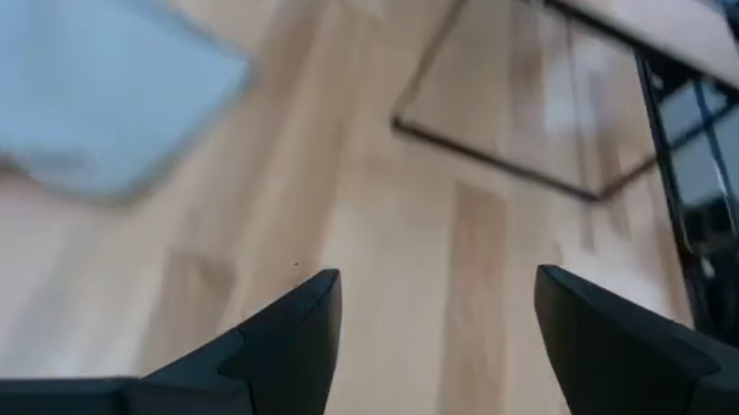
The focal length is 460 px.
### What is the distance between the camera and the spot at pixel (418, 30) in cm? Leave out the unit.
43.9

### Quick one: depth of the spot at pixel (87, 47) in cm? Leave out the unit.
29.9

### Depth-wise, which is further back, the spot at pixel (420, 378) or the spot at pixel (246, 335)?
spot at pixel (420, 378)

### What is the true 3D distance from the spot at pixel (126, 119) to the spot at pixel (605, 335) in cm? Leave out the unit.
28.5

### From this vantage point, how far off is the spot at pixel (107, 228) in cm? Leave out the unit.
25.8

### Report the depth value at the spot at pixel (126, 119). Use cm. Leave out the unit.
28.0

